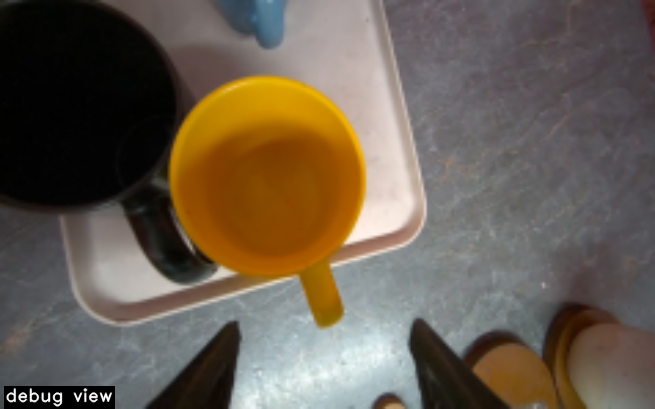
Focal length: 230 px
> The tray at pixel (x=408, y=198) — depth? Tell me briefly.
Approximately 21.7 centimeters.
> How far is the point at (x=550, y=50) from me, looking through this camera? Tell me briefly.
Around 27.4 centimeters.
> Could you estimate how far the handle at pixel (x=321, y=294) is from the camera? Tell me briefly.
The handle at pixel (x=321, y=294) sits about 11.1 centimeters away.
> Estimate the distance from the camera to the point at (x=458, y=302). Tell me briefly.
Roughly 22.3 centimeters from the viewpoint.
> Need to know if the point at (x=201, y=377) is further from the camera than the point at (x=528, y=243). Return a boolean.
false
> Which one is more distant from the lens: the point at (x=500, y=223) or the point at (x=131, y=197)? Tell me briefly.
The point at (x=500, y=223) lies farther out.
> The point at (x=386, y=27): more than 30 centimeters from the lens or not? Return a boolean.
false
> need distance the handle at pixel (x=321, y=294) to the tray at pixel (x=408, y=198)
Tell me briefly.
Just about 14.1 centimeters.
